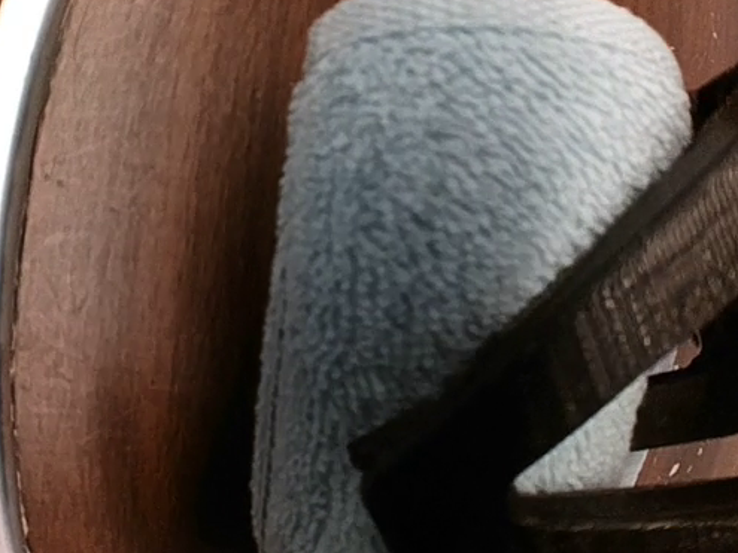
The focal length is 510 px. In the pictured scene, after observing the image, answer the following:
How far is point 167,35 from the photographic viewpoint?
0.240 feet

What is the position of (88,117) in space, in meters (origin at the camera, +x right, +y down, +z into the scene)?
(-0.046, -0.026, 0.071)

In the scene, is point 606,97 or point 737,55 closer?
point 606,97

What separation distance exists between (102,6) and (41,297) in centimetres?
4.9

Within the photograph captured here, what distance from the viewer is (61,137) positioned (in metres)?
0.070

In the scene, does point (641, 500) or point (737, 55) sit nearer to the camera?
point (641, 500)

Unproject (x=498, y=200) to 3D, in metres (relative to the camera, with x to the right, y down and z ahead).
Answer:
(0.013, -0.008, 0.049)

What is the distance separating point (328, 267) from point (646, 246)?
0.105 ft

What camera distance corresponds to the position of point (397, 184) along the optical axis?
0.051 m

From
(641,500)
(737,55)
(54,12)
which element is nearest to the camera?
(641,500)

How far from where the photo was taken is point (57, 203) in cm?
7.1

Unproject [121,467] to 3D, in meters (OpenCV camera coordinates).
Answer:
(-0.046, 0.035, 0.081)

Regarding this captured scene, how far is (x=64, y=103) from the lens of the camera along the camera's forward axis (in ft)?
0.227

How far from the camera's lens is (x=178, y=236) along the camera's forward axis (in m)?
0.079

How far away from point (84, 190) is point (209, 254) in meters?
0.024

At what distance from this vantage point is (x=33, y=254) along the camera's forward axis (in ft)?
0.233

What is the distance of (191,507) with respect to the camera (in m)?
0.087

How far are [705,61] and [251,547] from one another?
0.176 metres

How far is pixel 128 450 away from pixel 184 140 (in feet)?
0.181

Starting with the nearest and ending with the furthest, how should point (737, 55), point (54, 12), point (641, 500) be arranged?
point (641, 500) → point (54, 12) → point (737, 55)

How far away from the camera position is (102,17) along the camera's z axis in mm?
69

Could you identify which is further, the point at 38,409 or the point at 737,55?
the point at 737,55
